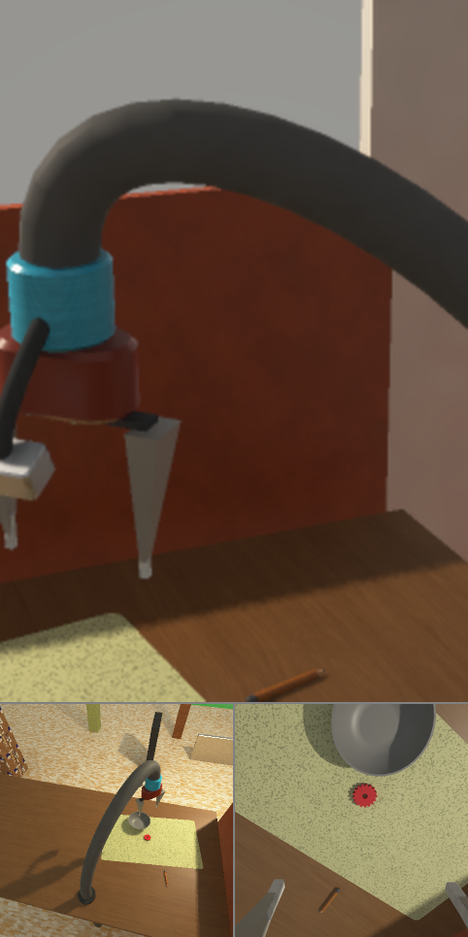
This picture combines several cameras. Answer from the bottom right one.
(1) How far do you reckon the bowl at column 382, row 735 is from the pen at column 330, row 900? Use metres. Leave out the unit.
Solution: 0.365
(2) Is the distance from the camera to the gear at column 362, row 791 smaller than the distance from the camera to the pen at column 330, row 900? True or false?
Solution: true
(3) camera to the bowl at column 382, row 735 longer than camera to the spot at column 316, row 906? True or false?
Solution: false
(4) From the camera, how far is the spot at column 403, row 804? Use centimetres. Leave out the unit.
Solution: 38.3
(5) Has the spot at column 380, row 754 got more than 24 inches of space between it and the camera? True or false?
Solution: false
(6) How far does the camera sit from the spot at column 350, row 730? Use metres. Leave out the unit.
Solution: 0.318
